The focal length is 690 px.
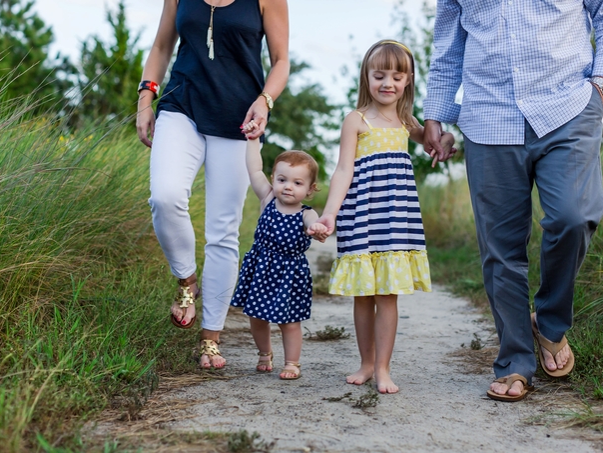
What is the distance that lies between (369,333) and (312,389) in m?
0.38

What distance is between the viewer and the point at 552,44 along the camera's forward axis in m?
2.90

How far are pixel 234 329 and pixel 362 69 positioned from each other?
2.04 metres

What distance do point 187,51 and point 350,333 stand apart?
2121 mm

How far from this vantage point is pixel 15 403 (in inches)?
82.3

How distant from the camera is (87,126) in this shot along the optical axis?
4747mm

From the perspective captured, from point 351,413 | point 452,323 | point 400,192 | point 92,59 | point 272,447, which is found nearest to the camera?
point 272,447

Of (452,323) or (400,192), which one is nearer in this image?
(400,192)

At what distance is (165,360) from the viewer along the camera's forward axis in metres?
3.18

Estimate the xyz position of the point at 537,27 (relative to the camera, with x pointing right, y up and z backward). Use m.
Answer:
(1.00, 0.84, -2.90)

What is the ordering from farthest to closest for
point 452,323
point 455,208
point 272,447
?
point 455,208 → point 452,323 → point 272,447

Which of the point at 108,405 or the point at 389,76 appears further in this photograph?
the point at 389,76

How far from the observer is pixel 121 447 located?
2095mm

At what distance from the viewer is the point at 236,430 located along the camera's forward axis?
2.35 meters

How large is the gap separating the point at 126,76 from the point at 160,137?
11368 mm

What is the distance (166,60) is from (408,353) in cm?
209

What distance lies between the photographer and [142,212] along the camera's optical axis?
472 centimetres

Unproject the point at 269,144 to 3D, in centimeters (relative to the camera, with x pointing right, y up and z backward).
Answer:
(-115, 289, -2423)

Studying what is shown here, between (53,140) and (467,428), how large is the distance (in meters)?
2.48

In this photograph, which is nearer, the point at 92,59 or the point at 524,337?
the point at 524,337

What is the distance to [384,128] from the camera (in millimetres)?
3154

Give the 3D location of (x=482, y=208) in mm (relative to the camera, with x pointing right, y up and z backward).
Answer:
(810, 80, -3074)

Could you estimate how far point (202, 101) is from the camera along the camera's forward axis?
3.29 metres
